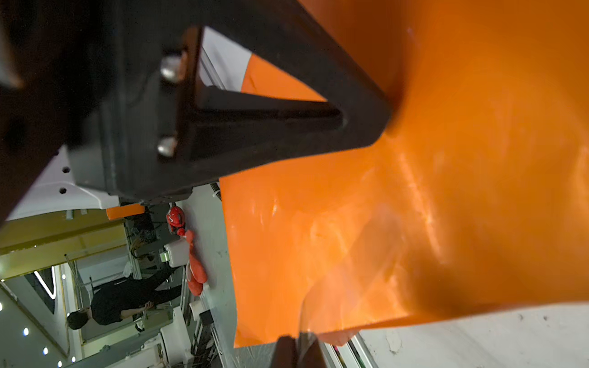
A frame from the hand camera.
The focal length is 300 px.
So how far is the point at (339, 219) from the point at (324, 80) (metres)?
0.062 m.

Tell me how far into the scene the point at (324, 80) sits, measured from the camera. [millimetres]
77 mm.

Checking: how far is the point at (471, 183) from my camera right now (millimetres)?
79 mm.

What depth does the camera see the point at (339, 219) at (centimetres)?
12.5 cm.

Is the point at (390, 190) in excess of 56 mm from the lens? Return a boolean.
True

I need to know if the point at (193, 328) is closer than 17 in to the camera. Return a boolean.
False

